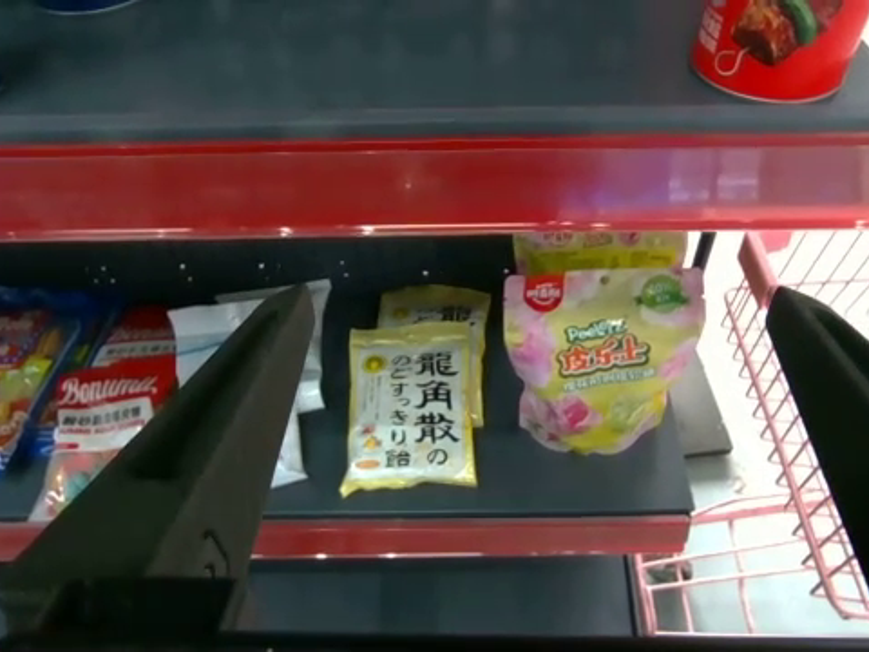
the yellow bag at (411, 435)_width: 12.4 centimeters
